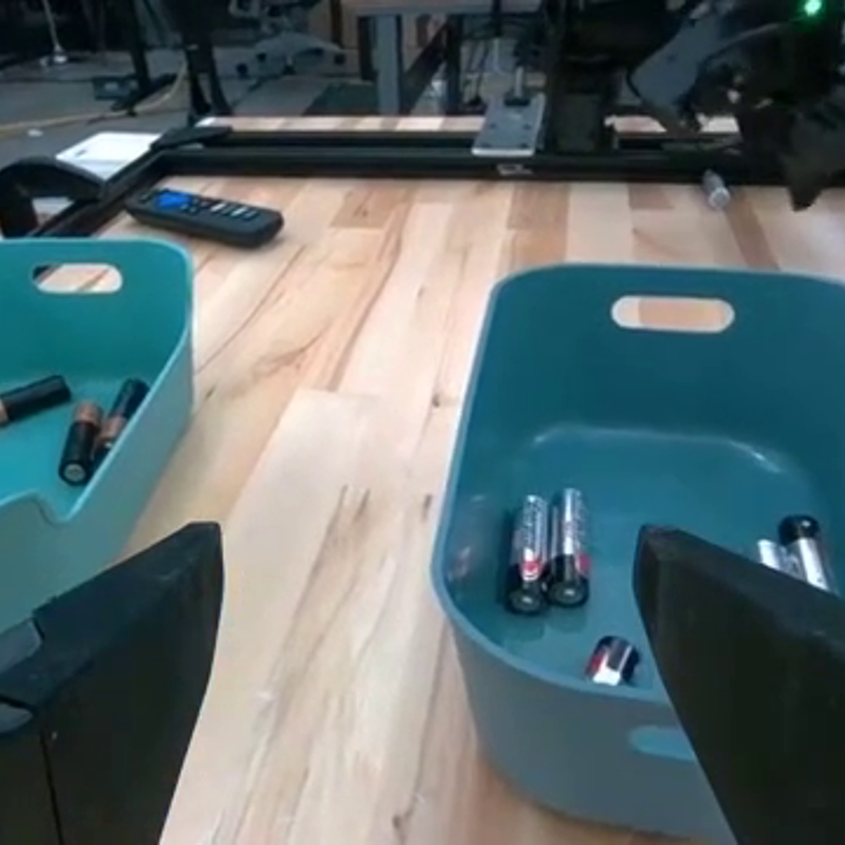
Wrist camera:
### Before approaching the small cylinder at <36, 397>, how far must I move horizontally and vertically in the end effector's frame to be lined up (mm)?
It's 177 millimetres to the left and 60 millimetres down.

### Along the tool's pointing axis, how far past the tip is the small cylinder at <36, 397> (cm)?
Around 26.9 centimetres forward.

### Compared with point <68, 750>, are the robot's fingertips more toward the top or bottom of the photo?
The robot's fingertips are nearer the top of the photo than point <68, 750>.

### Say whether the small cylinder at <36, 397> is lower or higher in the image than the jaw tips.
The small cylinder at <36, 397> is higher in the image.

